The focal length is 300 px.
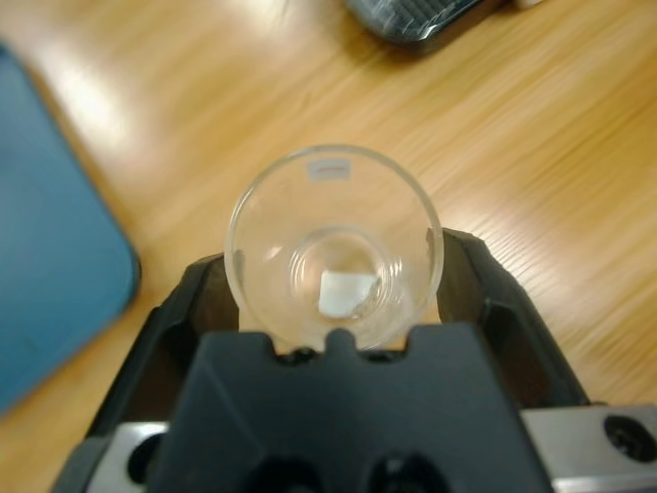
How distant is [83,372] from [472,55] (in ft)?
1.08

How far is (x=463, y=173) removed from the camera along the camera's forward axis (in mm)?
193

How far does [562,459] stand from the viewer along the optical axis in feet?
0.14

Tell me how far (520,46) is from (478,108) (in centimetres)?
5.1

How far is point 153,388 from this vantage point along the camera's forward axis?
2.80 inches

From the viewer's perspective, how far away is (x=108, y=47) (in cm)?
21.3

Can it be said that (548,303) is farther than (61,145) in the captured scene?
No

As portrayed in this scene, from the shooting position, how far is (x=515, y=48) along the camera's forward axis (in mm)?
196

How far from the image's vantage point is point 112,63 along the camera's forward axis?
0.695 ft

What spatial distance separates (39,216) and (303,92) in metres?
0.20

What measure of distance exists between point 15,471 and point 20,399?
0.05m

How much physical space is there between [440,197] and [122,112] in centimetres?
22.4

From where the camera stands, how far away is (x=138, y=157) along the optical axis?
0.21 m

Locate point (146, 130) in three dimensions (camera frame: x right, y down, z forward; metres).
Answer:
(-0.129, -0.092, 0.207)

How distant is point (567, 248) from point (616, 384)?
0.09 metres

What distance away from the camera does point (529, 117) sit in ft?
0.63

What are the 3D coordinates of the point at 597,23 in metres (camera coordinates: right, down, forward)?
(0.176, -0.163, 0.194)

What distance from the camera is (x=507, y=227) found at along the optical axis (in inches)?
7.44

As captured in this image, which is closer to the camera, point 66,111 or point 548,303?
point 548,303

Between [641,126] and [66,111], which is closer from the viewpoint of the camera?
[641,126]

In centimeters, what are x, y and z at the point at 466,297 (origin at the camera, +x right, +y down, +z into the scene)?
(4.0, 0.9, 9.2)
